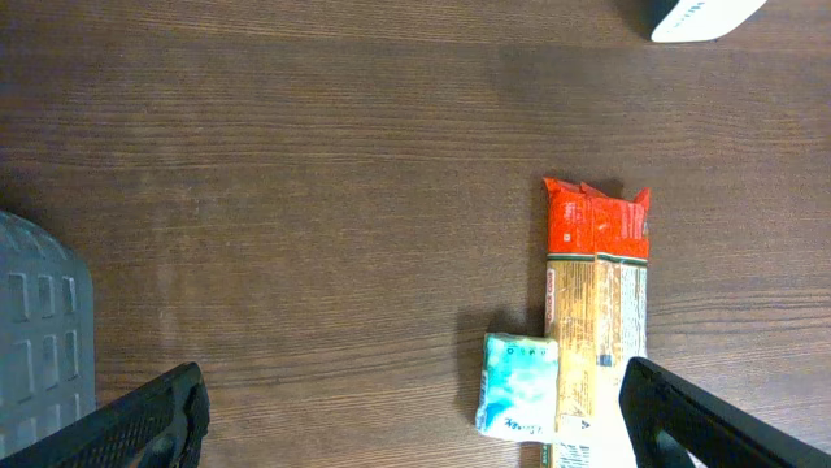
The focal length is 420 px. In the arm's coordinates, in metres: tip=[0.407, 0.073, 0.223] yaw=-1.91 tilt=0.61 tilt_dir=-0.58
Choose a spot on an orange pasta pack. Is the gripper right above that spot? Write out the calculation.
Orange pasta pack: at (599, 239)
Going straight down, the gripper lands at: (366, 318)
Error right in the picture ≈ 0.179 m
Error up in the picture ≈ 0.062 m
Picture right, in the arm's axes = (cos(yaw), sin(yaw)) = (cos(-1.91), sin(-1.91)) = (-0.333, -0.943)
Picture up, in the arm's axes = (-sin(yaw), cos(yaw)) = (0.943, -0.333)
Move = error right · picture right + error up · picture up = 0.179 · (-0.333, -0.943) + 0.062 · (0.943, -0.333) = (-0.001, -0.189) m
Target = tip + move = (0.407, 0.073) + (-0.001, -0.189) = (0.406, -0.116) m
Distance to move = √((-0.001)² + (-0.189)²) = 0.189 m
Lined up (within 0.02 m)? 0.189 ≥ 0.02, so no
